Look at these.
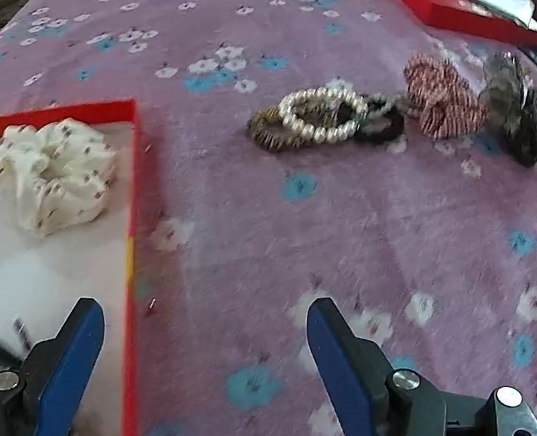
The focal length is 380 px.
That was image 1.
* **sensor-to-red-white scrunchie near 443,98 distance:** 27 centimeters
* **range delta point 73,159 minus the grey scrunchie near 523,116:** -5 centimeters
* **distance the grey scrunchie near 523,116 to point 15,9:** 170 centimeters
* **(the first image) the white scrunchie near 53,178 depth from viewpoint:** 21 centimeters
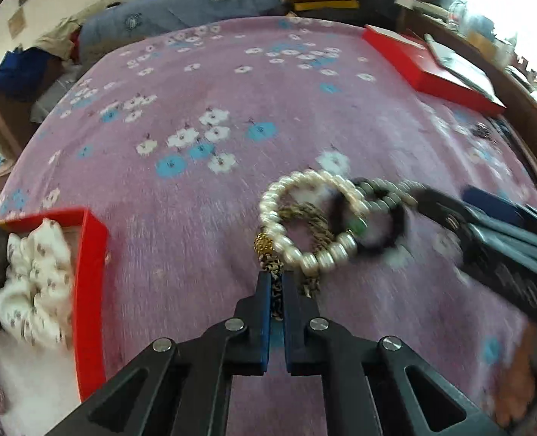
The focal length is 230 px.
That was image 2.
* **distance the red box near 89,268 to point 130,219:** 5 centimeters
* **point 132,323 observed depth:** 11 centimeters
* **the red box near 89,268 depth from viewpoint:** 11 centimeters
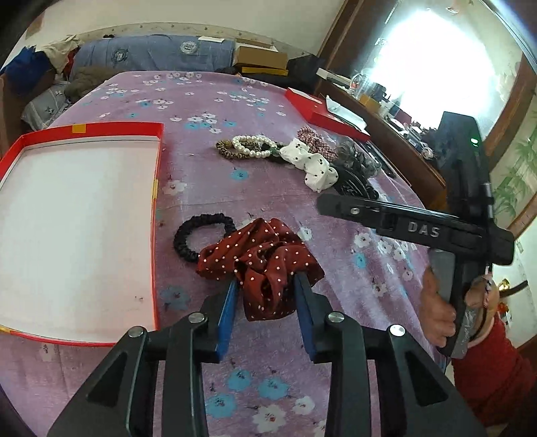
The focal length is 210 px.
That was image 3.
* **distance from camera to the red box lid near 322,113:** 50 centimeters
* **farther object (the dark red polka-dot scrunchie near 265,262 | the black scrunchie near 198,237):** The black scrunchie
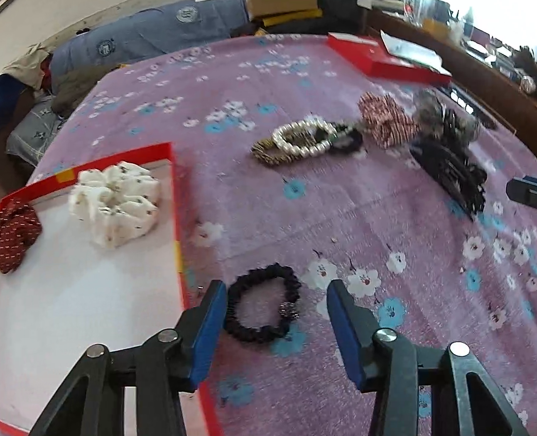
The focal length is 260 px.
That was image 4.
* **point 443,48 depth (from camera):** 53 centimeters
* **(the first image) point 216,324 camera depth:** 19 centimeters
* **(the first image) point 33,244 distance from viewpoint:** 20 centimeters
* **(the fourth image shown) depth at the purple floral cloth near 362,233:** 20 centimeters
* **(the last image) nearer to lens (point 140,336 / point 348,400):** Point 348,400
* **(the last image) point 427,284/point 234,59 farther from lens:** Point 234,59
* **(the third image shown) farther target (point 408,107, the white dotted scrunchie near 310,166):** Point 408,107
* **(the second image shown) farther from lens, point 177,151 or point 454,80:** Point 454,80
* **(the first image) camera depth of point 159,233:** 22 centimeters
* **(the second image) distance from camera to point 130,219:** 14 centimeters
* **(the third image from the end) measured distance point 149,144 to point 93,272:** 12 centimeters
